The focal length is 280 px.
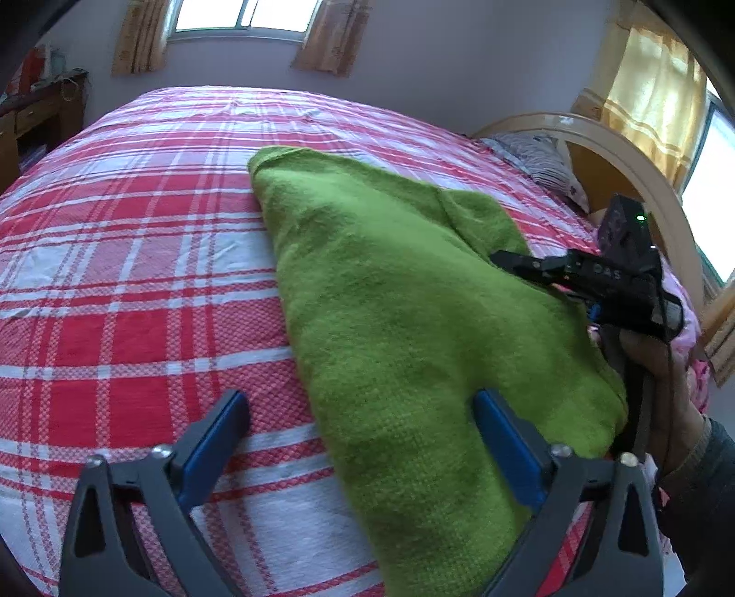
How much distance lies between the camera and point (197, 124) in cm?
32.6

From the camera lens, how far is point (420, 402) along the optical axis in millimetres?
86

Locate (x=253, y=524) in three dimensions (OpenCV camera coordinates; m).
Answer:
(-0.037, 0.075, 0.074)

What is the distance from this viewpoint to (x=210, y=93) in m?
0.584

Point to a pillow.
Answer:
[542,156]

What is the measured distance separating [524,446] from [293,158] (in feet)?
0.772

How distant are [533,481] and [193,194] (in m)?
0.272

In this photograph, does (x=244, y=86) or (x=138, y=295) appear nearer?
(x=138, y=295)

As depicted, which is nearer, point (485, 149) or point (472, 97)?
point (485, 149)

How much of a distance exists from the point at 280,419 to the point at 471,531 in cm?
8.4

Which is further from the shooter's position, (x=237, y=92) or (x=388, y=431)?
(x=237, y=92)

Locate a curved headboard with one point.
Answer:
(620, 152)

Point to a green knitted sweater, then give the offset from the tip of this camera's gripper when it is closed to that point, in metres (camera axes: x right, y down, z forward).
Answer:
[391,299], offset (0.012, -0.040, -0.026)

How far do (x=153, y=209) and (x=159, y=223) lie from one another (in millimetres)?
23

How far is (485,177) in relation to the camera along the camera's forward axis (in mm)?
563

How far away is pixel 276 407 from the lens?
109mm

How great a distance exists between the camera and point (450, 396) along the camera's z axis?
93 mm

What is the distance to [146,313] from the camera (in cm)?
11.4

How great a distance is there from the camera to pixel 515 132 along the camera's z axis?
48.50 inches

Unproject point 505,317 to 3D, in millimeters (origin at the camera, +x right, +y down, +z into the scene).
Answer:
(70, 2, 122)
